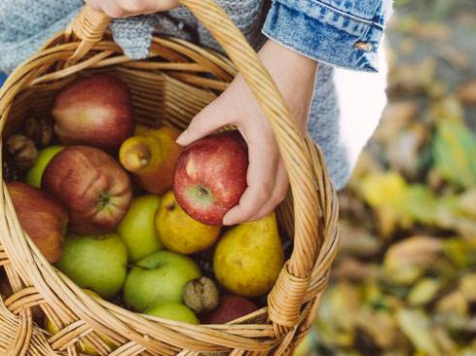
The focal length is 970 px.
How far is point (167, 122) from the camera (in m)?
1.028
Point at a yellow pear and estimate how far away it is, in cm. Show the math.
Location: (249, 257)
Endpoints: (233, 293), (271, 213)
Span in pixels = √((271 - 233)² + (293 - 213)²) = 89 px
True span ≈ 8.4 cm
Depth = focal length × true span / span in pixels = 970 × 8.4 / 89 = 91.6 cm
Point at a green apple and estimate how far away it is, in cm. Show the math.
Location: (159, 279)
Endpoints: (125, 299), (193, 261)
Span in pixels = √((193 - 125)² + (299 - 261)²) = 78 px
True span ≈ 7.5 cm
Depth = focal length × true span / span in pixels = 970 × 7.5 / 78 = 93.3 cm
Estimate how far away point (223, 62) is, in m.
0.913
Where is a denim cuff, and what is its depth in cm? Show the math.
Location: (323, 32)
Endpoints: (269, 11), (377, 53)
Span in pixels = √((377 - 269)² + (53 - 11)²) = 116 px
True span ≈ 9.6 cm
Depth = focal length × true span / span in pixels = 970 × 9.6 / 116 = 80.3 cm
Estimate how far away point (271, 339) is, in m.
0.815
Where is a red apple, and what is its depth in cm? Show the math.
Location: (211, 176)
Endpoints: (194, 218), (231, 131)
Span in pixels = √((231 - 194)² + (218 - 131)²) = 95 px
True span ≈ 8.6 cm
Depth = focal length × true span / span in pixels = 970 × 8.6 / 95 = 87.8 cm
